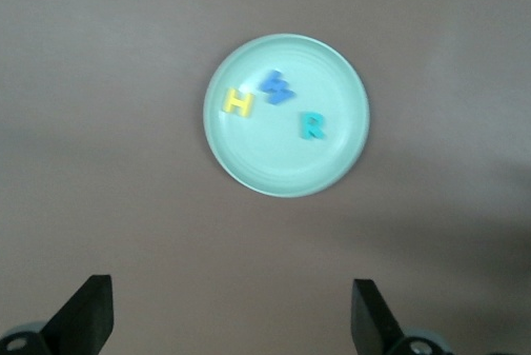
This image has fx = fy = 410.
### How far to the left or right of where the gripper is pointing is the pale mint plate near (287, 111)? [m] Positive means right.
0.046

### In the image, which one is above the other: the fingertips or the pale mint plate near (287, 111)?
the pale mint plate near (287, 111)

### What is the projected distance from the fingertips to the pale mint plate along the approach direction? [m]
0.367

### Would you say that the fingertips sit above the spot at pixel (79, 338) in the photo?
yes

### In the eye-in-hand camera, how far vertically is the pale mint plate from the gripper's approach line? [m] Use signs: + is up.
0.073

